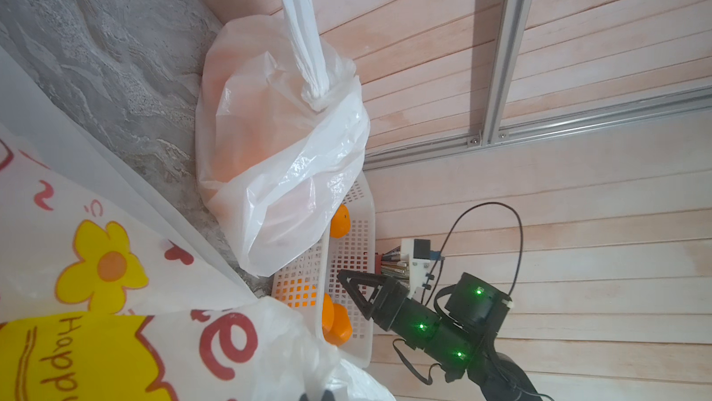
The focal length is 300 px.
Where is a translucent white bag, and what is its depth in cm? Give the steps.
Pixel: (282, 121)
Edge pixels: (223, 28), (327, 224)
Span in the image = √((327 − 223)² + (224 − 28)²) = 222 px
Physical span ≈ 23.6 cm
Distance = focal length × physical span / span in the image = 300 × 23.6 / 222 = 31.9 cm
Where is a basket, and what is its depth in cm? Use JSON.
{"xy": [303, 280], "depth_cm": 40.5}
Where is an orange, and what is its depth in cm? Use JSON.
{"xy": [338, 232], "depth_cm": 61.3}
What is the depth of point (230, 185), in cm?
28.7
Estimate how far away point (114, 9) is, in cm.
26.7
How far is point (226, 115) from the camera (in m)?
0.319
